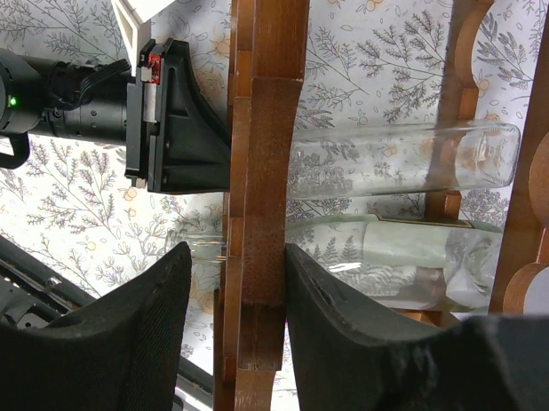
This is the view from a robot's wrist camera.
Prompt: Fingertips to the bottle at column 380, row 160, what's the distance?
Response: 286mm.

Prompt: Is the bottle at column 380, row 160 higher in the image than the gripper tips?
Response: Yes.

